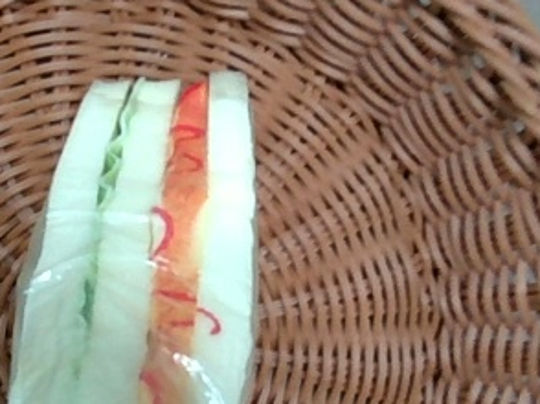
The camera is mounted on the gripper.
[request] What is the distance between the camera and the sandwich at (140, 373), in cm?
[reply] Roughly 14.1 centimetres.
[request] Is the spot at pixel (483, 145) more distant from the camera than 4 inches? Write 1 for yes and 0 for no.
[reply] 1
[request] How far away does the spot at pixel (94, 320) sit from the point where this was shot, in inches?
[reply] Roughly 5.7 inches.
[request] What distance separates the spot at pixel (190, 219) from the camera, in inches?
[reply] Roughly 6.4 inches.
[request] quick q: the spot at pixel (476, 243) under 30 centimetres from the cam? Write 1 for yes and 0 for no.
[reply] 1
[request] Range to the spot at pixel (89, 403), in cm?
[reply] Roughly 13.6 centimetres.
